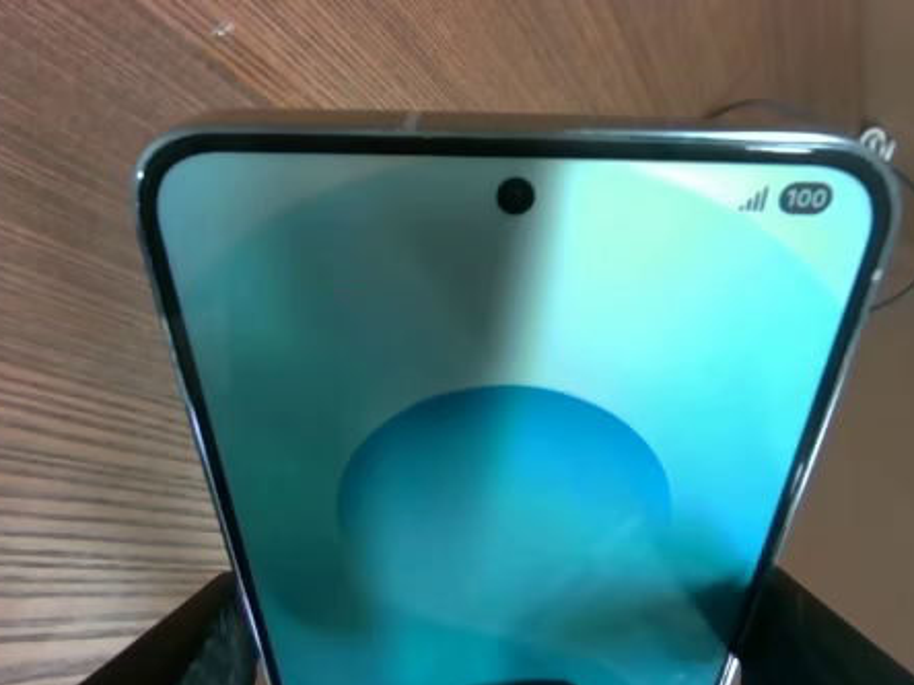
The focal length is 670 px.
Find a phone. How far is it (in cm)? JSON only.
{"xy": [513, 315], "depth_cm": 6.8}
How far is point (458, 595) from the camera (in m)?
0.087
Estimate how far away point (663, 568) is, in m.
0.085
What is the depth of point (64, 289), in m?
0.225
